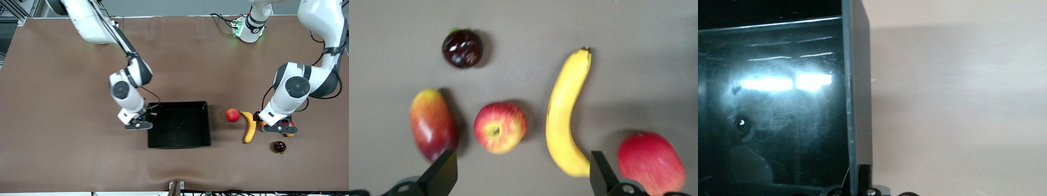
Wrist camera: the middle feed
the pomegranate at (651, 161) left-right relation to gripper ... Right.
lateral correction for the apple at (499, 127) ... Left.
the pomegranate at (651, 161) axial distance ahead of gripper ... 9.5 centimetres.
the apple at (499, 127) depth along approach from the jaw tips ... 14.3 centimetres.
